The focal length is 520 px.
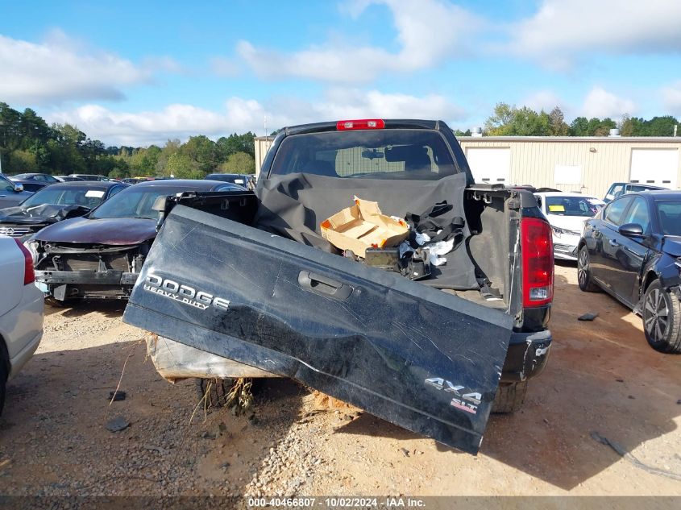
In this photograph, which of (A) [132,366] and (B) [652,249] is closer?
(A) [132,366]

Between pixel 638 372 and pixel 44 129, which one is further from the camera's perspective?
pixel 44 129

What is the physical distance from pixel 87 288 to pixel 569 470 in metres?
5.30

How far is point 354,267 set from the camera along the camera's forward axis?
2.47 meters

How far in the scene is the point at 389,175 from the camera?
4750mm

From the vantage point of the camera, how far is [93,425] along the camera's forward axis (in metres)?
3.65

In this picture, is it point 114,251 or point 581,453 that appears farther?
point 114,251

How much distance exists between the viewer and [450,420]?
7.52 ft

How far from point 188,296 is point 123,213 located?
5.47 meters

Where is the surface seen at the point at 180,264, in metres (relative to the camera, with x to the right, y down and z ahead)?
(-0.77, 0.05, 2.51)

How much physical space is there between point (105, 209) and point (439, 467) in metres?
6.20

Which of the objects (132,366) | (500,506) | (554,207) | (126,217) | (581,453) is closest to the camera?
(500,506)

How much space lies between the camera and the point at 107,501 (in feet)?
9.21

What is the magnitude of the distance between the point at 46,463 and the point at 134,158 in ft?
270

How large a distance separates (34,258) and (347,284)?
17.1 ft

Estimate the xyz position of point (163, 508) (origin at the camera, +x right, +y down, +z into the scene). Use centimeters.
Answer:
(-94, 135, 277)

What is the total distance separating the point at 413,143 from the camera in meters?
4.70

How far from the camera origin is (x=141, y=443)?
340 centimetres

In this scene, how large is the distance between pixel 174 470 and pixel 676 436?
3420mm

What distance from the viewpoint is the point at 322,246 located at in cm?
368

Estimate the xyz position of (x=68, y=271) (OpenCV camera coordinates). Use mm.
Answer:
(-3152, 196, 6027)

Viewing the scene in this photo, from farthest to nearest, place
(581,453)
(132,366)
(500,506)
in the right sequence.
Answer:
1. (132,366)
2. (581,453)
3. (500,506)

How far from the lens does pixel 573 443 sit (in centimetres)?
354
